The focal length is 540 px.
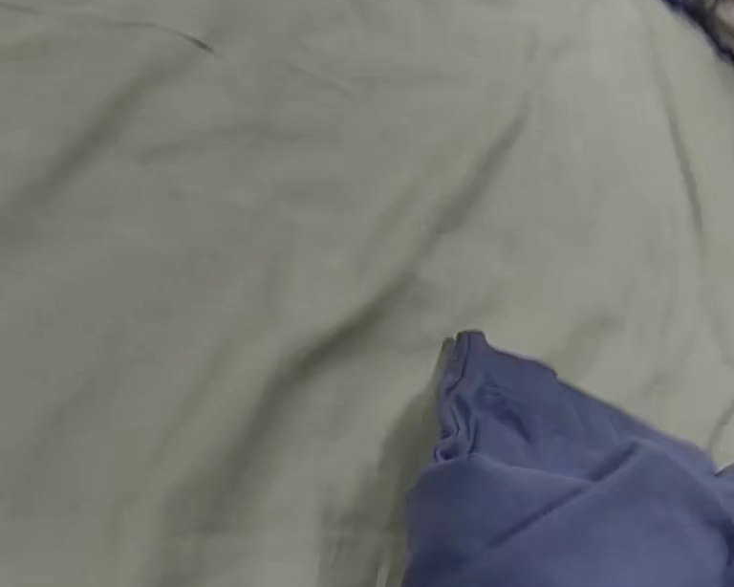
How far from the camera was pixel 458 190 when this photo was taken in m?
0.235

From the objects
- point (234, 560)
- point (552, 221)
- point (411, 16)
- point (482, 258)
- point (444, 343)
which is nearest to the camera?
point (234, 560)

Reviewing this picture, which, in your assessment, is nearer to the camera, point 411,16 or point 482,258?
point 482,258

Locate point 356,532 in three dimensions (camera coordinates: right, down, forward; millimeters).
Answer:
(-5, 68, 147)

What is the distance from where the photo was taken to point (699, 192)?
0.365 meters

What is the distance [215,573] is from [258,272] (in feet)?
0.297

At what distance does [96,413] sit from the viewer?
135 mm

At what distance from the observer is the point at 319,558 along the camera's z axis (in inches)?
5.48

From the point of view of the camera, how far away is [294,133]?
0.211 metres

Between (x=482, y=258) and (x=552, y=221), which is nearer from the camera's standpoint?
(x=482, y=258)

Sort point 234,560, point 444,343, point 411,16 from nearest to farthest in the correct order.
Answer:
point 234,560 < point 444,343 < point 411,16

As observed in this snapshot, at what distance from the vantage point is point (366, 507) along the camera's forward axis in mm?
152

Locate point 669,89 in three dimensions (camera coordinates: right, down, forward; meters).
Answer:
(0.278, -0.210, 0.450)

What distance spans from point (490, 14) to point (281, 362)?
0.292 metres

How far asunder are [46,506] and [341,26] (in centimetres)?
23.8

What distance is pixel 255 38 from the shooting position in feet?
0.745

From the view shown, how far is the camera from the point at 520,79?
1.015ft

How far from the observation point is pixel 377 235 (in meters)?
0.203

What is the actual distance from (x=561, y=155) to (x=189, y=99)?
19.9 centimetres

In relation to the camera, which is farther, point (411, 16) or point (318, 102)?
point (411, 16)

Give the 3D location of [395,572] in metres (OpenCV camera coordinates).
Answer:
(0.005, 0.081, 0.145)

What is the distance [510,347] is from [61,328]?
157 millimetres

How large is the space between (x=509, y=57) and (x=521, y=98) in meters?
0.039
